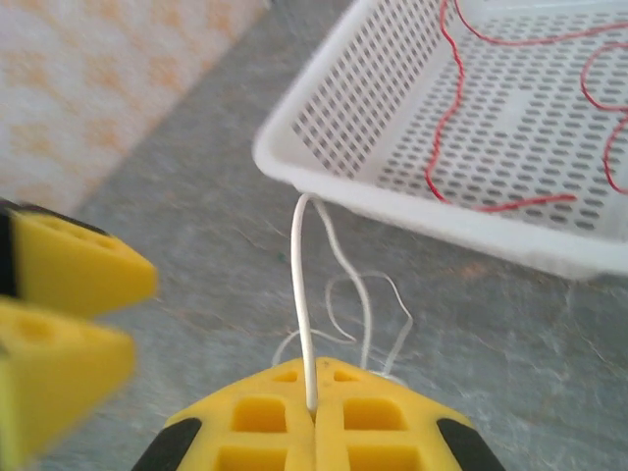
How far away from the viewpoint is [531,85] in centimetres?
33.3

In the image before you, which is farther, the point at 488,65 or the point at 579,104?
the point at 488,65

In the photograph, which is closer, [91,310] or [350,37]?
[91,310]

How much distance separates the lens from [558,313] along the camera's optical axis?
24.0cm

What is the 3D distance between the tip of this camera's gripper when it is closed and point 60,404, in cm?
7.0

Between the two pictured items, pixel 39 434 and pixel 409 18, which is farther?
pixel 409 18

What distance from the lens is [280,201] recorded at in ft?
1.31

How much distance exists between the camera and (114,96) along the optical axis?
60.0cm

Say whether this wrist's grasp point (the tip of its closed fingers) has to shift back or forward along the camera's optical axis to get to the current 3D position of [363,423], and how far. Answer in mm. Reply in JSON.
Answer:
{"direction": "back", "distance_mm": 22}

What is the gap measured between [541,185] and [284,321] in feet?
0.74

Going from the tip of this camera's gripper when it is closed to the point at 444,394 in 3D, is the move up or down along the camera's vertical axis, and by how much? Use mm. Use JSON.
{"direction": "down", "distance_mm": 69}

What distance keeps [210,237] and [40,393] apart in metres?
0.33

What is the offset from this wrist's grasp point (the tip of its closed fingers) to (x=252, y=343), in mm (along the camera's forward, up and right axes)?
(230, -59, -56)

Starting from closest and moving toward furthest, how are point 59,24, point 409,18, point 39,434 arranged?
point 39,434 < point 409,18 < point 59,24

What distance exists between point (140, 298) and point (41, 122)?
1.699ft

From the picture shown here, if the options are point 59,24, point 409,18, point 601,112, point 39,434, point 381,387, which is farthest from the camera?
point 59,24

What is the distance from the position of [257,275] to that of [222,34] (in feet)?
1.71

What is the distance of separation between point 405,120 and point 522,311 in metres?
0.21

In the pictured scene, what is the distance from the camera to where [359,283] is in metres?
0.31

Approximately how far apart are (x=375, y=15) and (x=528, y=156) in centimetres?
17.9

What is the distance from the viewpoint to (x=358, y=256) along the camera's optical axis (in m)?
0.32

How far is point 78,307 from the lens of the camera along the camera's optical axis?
0.18 metres

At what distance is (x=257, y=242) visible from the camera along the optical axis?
382 mm

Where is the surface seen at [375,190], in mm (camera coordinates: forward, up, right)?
(215, 23, 32)

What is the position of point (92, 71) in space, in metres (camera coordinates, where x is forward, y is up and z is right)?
(0.568, 0.241, -0.337)

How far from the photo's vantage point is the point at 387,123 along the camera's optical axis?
0.37m

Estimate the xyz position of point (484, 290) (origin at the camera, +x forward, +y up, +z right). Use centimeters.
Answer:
(26.6, -4.1, 11.6)
